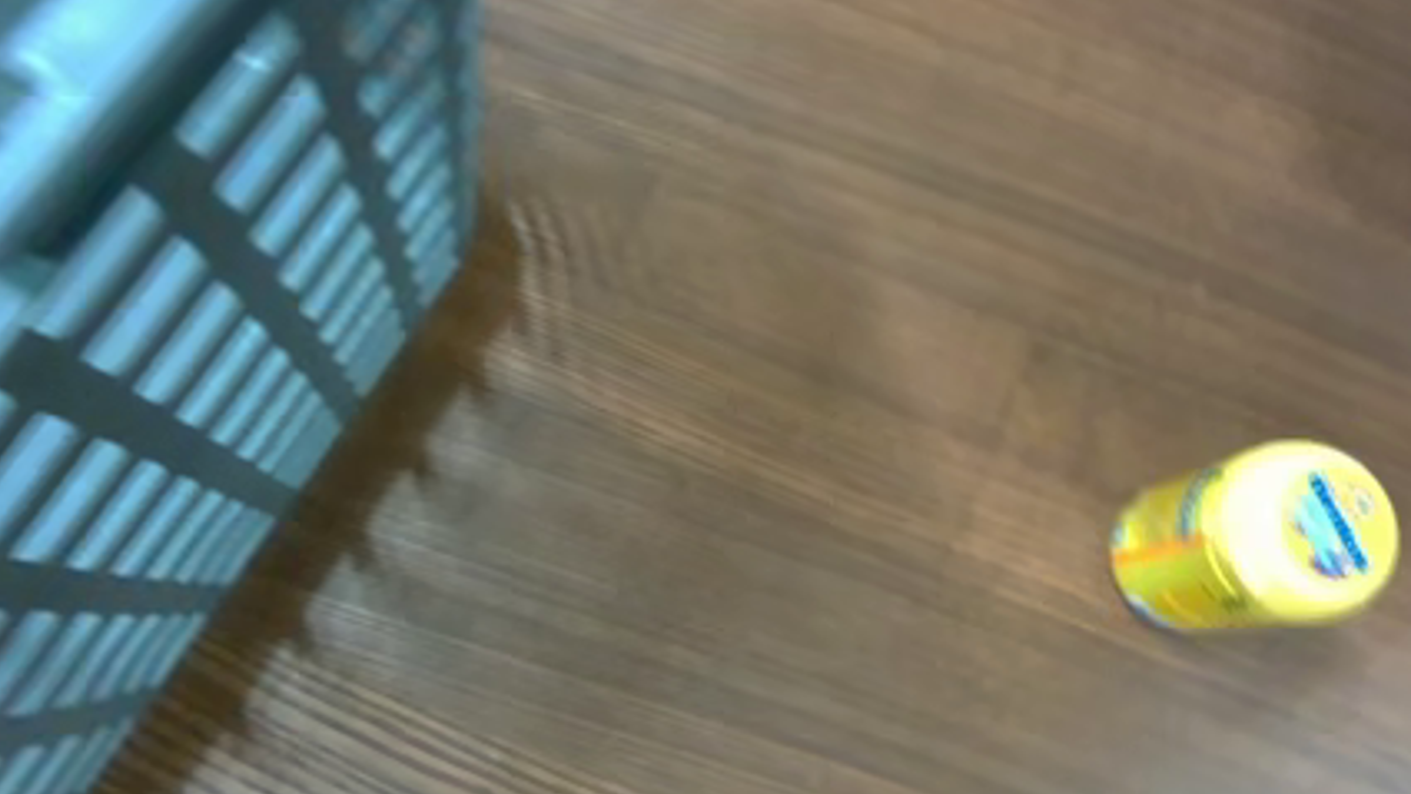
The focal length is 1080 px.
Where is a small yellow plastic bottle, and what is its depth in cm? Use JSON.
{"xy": [1249, 543], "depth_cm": 33.1}
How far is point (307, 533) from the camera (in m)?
0.387
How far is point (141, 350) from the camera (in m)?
0.188
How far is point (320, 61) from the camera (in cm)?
18.8
